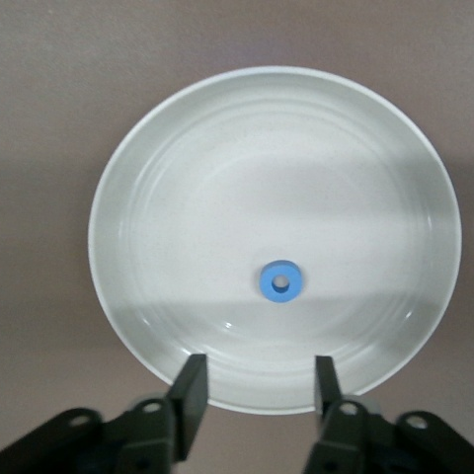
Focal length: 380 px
[request] Based on the wrist camera, what up or down move of the end effector aligns it with the beige plate at pixel (167, 178)?
[reply] 8.7 centimeters up
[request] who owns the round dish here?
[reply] Can't tell who owns it from the photo.
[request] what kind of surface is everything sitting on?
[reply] A plain brownish-grey surface
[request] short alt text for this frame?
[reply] Blue ring on a white plate
[request] what sideways move puts the gripper in line with the beige plate at pixel (167, 178)?
[reply] 5.3 centimeters left
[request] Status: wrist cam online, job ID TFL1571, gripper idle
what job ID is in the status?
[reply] The job ID is TFL1571.
